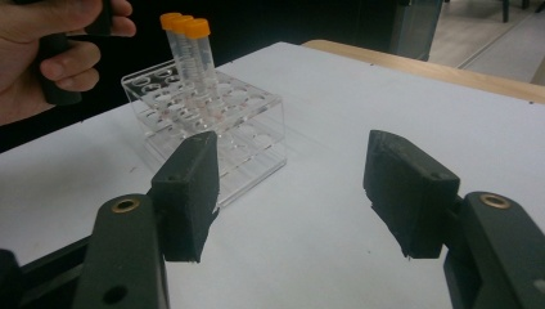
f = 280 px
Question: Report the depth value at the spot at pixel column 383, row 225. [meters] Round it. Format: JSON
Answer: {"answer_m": 0.2}

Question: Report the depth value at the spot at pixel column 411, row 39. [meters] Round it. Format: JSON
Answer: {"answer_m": 1.6}

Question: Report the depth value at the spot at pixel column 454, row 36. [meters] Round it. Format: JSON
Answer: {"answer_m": 2.5}

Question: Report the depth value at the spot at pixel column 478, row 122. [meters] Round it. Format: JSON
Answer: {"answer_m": 0.3}

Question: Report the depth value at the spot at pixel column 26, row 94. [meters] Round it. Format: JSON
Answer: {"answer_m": 0.2}

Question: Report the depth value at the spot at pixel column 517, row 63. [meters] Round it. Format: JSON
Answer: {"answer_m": 1.9}

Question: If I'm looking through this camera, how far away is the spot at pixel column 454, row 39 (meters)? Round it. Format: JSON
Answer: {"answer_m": 2.4}

